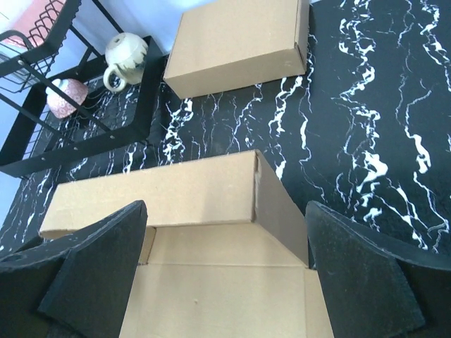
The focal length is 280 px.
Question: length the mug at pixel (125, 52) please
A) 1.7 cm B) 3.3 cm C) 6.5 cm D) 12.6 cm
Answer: D

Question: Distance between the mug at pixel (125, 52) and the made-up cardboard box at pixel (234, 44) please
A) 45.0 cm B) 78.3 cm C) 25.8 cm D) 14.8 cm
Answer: C

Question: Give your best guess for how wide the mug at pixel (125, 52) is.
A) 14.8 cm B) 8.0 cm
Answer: B

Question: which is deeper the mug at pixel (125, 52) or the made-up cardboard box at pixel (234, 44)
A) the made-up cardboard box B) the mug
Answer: B

